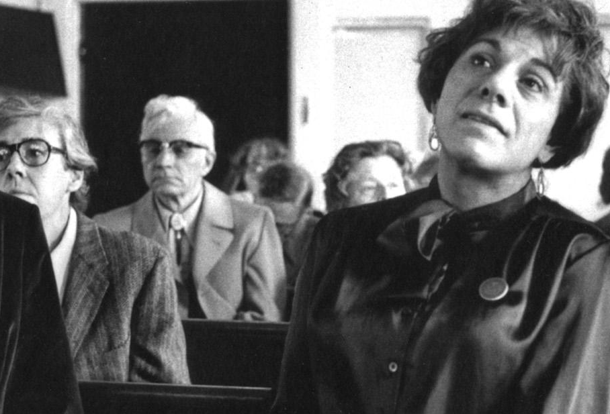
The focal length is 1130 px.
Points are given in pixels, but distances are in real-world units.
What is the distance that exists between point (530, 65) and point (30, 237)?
0.68 metres

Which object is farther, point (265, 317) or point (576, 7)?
point (265, 317)

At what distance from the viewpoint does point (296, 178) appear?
3.96m

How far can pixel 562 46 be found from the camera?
142 centimetres

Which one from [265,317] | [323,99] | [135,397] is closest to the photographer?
[135,397]

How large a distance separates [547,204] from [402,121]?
351cm

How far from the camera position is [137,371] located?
207 cm

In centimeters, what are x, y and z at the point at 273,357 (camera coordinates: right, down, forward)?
(-7, 34, 255)

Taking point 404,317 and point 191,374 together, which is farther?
point 191,374

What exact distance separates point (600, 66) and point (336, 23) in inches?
140

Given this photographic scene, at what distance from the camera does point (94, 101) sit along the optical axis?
511cm

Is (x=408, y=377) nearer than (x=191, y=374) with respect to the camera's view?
Yes

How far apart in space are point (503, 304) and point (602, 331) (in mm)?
117

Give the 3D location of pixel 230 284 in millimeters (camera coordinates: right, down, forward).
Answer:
(-204, 214, 3087)

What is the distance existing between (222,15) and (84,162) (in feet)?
8.94

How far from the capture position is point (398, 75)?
195 inches

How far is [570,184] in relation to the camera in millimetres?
4759

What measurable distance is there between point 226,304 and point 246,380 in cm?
50

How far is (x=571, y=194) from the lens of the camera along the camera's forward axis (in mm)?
4772

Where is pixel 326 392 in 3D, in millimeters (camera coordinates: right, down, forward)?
(25, 224, 1359)

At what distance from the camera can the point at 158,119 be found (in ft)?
10.2

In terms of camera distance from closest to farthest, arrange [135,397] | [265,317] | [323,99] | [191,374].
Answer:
1. [135,397]
2. [191,374]
3. [265,317]
4. [323,99]

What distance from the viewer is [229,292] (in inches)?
121
